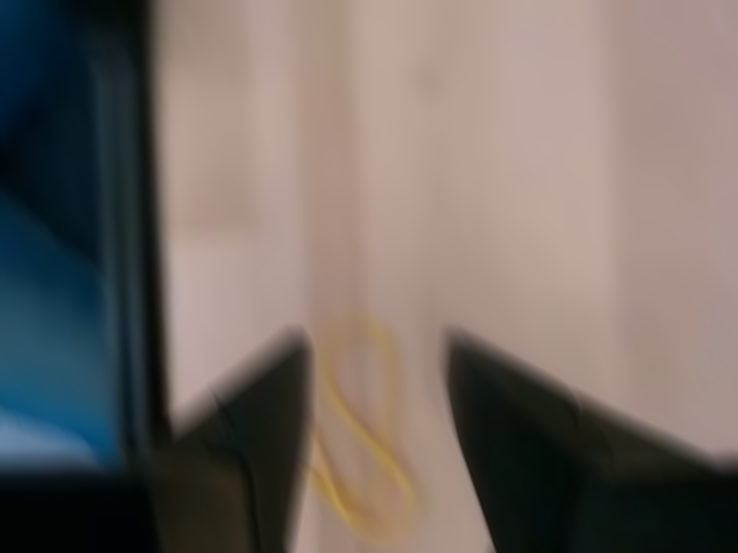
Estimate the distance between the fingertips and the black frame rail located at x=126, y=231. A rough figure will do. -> Around 167 mm to the black frame rail located at x=126, y=231.
